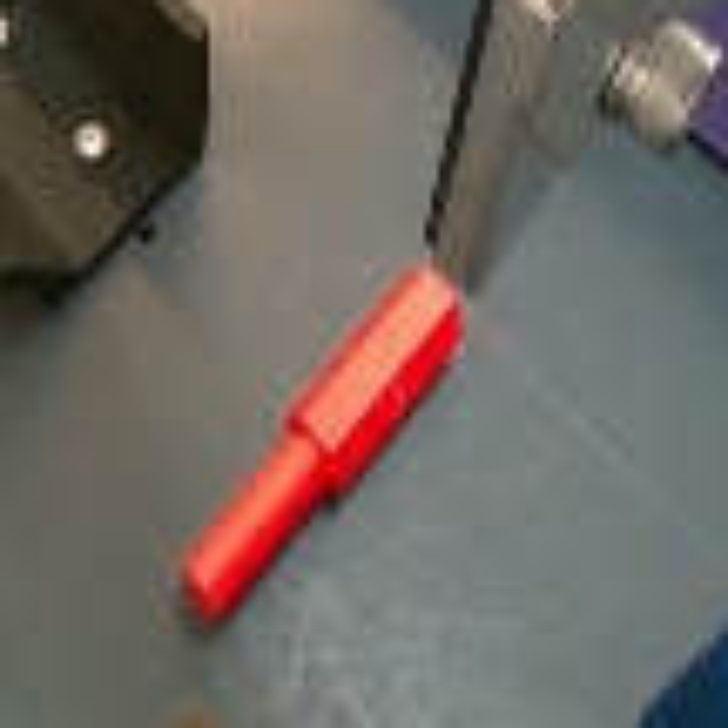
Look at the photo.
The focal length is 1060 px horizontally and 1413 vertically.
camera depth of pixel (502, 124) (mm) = 123
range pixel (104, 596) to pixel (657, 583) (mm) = 157
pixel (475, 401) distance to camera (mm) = 334
